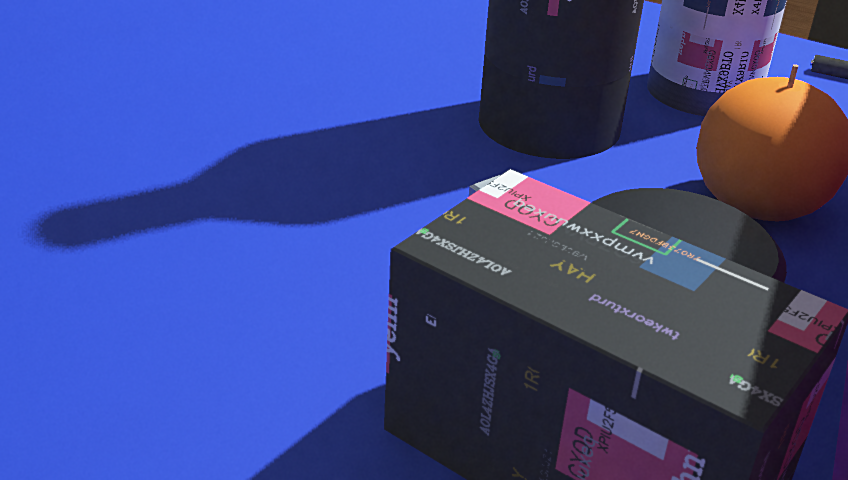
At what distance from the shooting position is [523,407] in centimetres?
30.5

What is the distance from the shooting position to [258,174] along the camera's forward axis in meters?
0.49

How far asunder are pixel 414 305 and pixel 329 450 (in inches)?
2.58

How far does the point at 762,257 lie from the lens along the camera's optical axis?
39.2 cm

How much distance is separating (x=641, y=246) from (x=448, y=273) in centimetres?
6.3

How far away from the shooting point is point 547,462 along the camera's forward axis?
0.31 meters

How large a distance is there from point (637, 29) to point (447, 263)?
247 mm

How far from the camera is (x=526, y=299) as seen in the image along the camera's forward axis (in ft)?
0.96

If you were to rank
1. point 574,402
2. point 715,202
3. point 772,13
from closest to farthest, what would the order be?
point 574,402, point 715,202, point 772,13

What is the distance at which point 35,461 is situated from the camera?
0.34 meters

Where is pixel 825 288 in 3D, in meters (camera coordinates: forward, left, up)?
(0.438, -0.171, -0.021)

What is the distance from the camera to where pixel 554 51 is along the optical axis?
0.49 metres

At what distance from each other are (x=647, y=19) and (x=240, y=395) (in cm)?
43.0

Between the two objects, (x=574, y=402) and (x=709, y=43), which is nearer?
(x=574, y=402)

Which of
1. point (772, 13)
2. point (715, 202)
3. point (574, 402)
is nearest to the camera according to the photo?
point (574, 402)

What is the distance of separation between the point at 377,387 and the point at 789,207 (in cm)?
20.6

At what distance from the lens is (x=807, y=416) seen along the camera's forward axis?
0.31m

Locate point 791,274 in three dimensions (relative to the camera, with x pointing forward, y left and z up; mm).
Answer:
(445, -159, -15)

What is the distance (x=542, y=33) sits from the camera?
48.5cm

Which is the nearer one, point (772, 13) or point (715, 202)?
point (715, 202)

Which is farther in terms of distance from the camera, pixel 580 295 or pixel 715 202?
pixel 715 202

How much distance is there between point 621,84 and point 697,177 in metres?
0.06

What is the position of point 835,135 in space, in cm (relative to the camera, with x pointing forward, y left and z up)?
(44.4, -17.7, 4.5)
